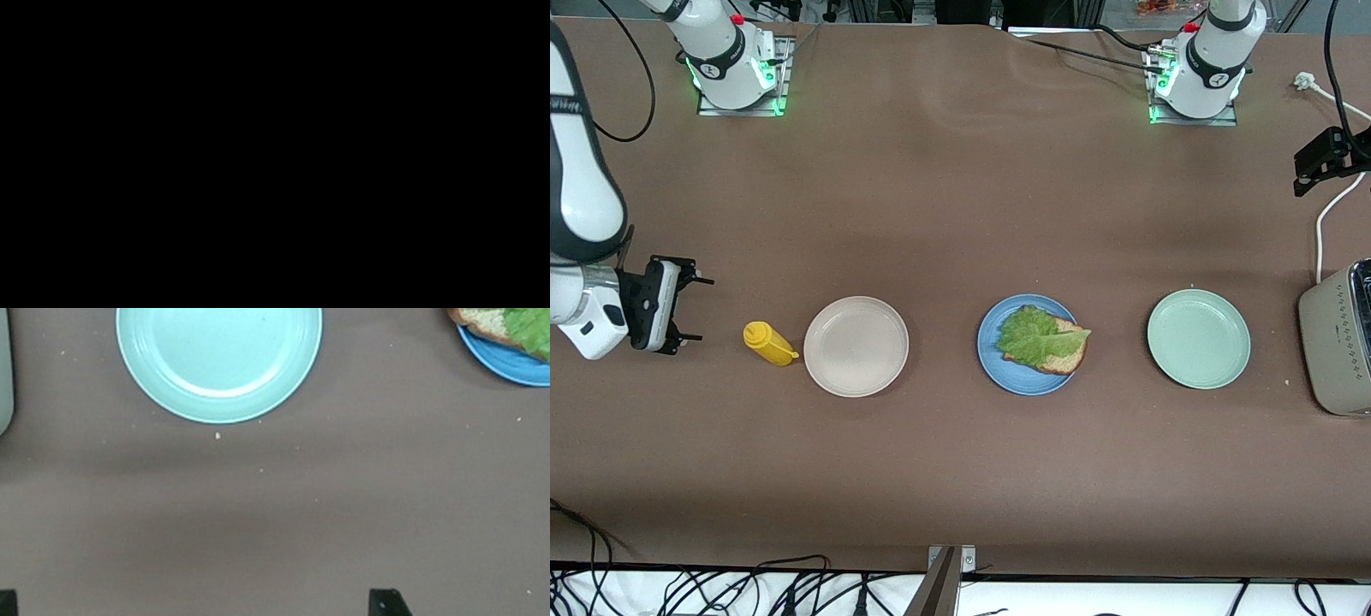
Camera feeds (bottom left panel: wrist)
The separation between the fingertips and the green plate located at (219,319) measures 43.8 cm.
